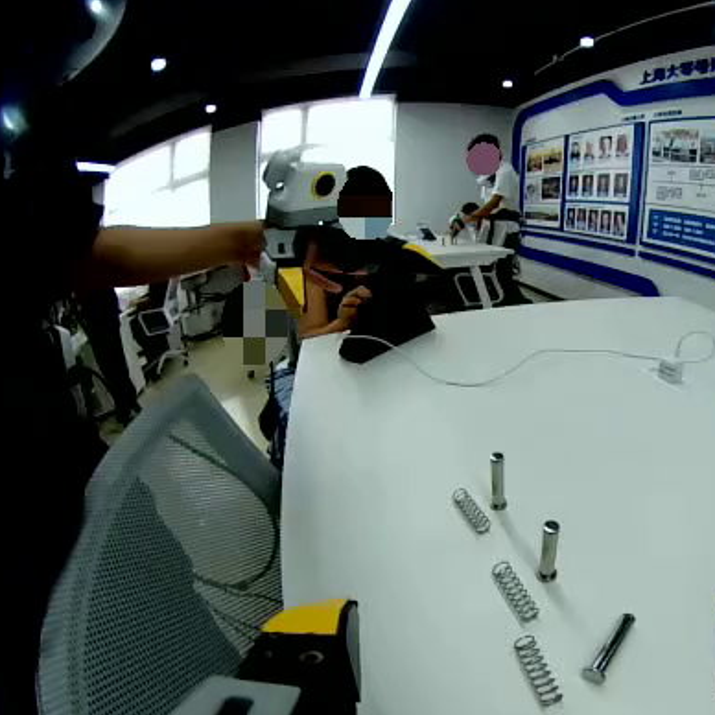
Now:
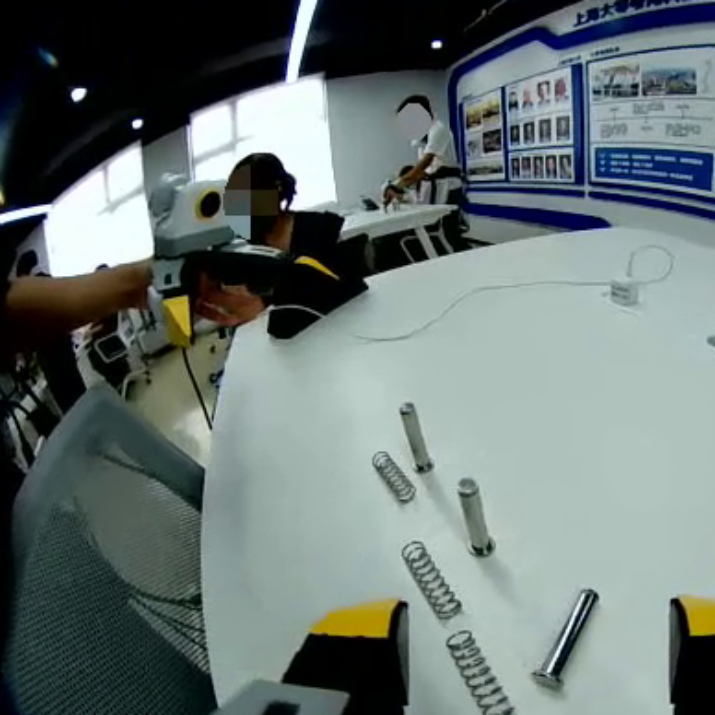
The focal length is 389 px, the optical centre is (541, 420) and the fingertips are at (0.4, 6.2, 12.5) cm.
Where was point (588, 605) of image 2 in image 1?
[626, 625]
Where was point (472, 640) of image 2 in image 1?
[534, 643]
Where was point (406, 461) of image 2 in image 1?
[483, 499]
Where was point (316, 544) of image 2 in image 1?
[399, 557]
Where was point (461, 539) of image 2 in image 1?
[530, 566]
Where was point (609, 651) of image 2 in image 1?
[642, 659]
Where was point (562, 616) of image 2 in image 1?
[606, 631]
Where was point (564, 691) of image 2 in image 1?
[606, 686]
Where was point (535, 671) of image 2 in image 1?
[584, 668]
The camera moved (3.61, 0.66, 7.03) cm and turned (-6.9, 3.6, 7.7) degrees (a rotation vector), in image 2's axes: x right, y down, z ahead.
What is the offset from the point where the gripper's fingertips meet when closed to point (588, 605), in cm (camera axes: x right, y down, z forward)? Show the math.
Same point in image 1: (626, 625)
Lens distortion: too large to triangulate
Estimated depth: about 19.4 cm
Right of the camera: about 2.6 cm
Down from the camera: about 10.1 cm
Offset = (right, down, depth) - fingertips = (2.6, 10.1, 19.4) - (0.4, 6.2, 12.5) = (2.2, 3.9, 6.9) cm
Between the fingers? no
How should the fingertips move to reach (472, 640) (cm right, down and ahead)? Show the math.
Same point in image 1: (534, 643)
Lens distortion: too large to triangulate
Estimated depth: about 18.4 cm
Right of the camera: about -3.7 cm
Down from the camera: about 11.9 cm
Offset = (right, down, depth) - fingertips = (-3.7, 11.9, 18.4) - (0.4, 6.2, 12.5) = (-4.1, 5.7, 5.9) cm
Between the fingers? no
